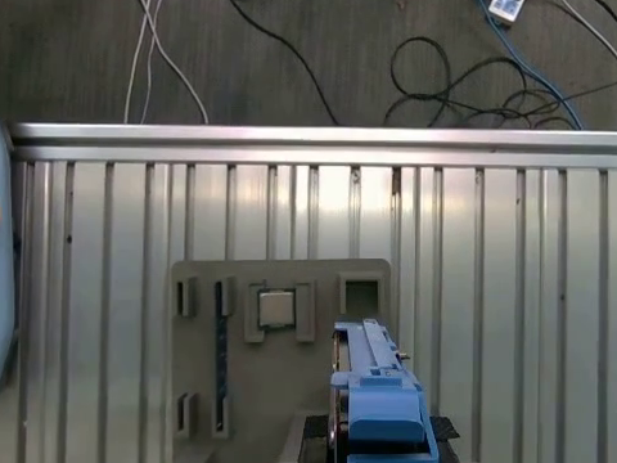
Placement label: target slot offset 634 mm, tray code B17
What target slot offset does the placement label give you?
The label gives a target slot offset of 634 mm.

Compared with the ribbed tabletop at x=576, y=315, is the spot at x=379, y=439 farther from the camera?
no

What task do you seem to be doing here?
You seem to be picking up or placing small parts in a grey fixture, perhaps for an electronics assembly.

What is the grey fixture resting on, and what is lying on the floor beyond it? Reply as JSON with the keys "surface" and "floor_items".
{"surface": "grooved silver metal table", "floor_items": "cables"}

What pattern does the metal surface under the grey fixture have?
It has long parallel grooves running along it.

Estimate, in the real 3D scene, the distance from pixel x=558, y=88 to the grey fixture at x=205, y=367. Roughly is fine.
approx. 123 centimetres

